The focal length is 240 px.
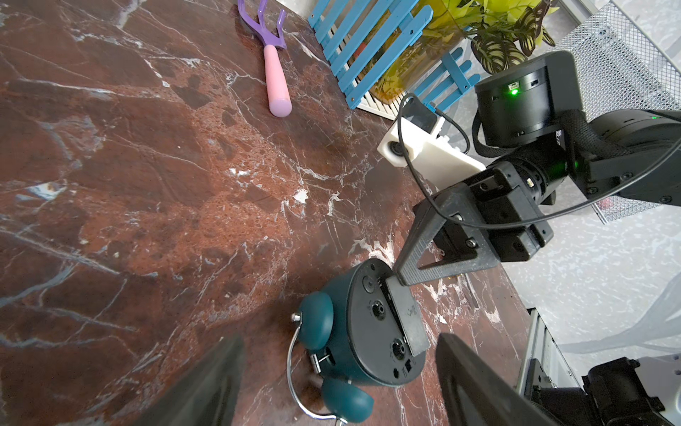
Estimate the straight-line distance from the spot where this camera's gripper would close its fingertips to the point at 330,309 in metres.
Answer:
0.07

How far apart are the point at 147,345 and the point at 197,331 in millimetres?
24

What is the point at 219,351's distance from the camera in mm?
81

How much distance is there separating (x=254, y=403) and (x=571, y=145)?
313 mm

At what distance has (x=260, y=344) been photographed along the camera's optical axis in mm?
166

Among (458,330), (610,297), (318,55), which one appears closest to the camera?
(458,330)

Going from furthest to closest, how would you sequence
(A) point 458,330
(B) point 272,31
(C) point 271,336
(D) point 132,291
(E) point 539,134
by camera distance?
(B) point 272,31
(A) point 458,330
(E) point 539,134
(C) point 271,336
(D) point 132,291

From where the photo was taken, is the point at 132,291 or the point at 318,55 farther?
the point at 318,55

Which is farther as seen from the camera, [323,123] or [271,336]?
[323,123]

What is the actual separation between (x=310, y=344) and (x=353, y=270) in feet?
0.19

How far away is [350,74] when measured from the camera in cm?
41.8

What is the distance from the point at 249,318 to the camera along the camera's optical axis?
0.17m

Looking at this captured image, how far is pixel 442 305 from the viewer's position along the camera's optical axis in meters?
0.34

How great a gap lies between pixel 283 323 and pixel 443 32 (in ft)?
1.54

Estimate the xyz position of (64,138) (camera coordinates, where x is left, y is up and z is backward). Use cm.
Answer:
(16.7, 4.1, -14.5)

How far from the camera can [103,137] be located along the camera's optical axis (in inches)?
6.24

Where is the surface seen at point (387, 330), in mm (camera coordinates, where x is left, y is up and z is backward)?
(-35, -81, -174)

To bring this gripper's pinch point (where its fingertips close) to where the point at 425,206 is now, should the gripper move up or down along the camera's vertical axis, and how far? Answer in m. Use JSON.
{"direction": "up", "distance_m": 0.055}

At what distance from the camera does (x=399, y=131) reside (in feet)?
0.65

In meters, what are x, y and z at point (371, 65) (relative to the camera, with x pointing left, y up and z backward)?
(-0.059, 0.248, -0.432)

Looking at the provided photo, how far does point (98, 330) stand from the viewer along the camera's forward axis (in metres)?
0.12

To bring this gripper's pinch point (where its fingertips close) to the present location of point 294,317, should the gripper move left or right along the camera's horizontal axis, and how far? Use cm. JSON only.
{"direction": "left", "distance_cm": 3.1}

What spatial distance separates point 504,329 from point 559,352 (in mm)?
312

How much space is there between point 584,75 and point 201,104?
0.76 metres

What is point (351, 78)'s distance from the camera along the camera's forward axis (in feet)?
1.37

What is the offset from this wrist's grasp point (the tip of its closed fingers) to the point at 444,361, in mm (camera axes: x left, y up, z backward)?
(-38, -1, 8)

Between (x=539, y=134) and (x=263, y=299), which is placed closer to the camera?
(x=263, y=299)
